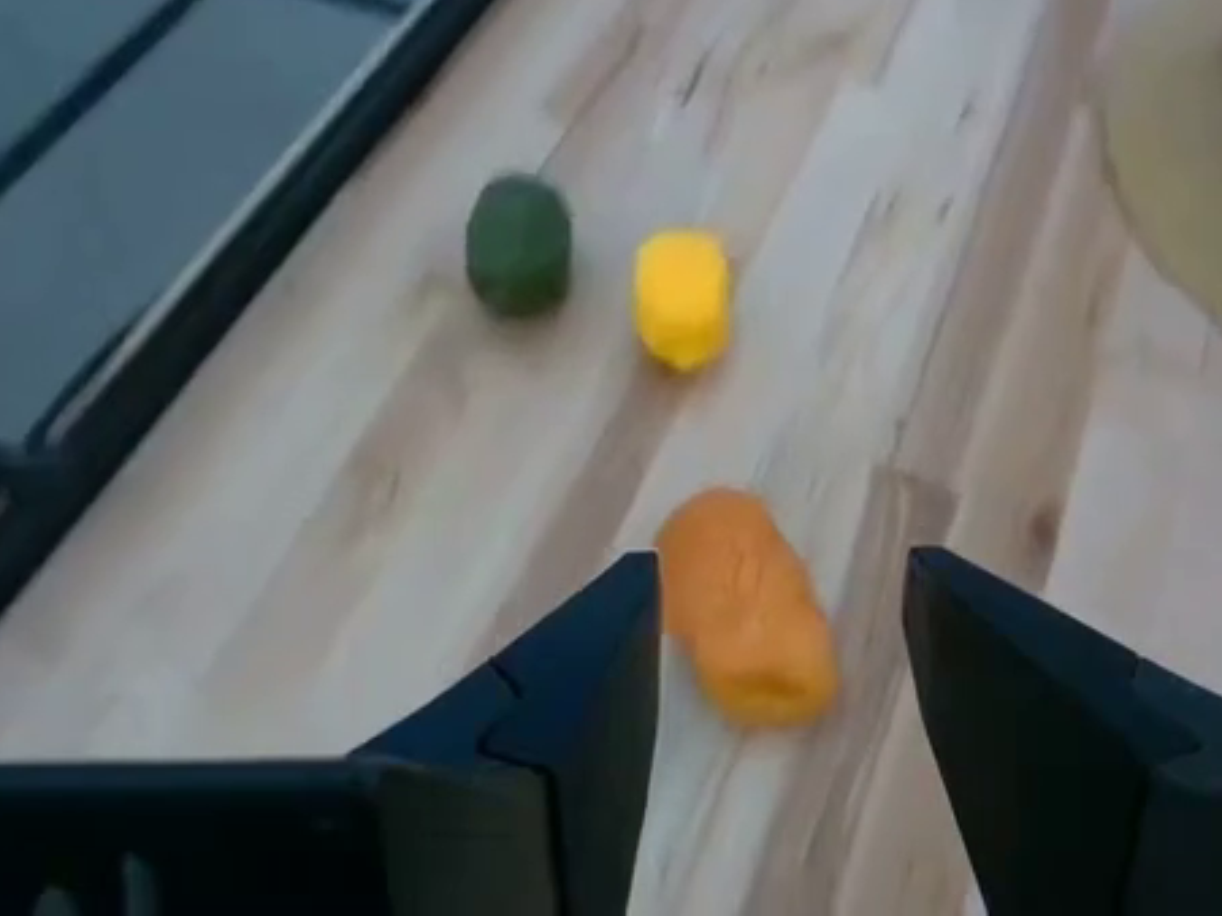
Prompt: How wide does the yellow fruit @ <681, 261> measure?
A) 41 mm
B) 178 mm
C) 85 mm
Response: A

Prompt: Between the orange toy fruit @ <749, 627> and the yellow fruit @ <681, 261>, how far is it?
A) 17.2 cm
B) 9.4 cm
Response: A

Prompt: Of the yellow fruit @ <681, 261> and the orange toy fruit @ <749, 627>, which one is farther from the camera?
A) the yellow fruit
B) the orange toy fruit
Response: A

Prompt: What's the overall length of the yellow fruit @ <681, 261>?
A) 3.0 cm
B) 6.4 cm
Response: B

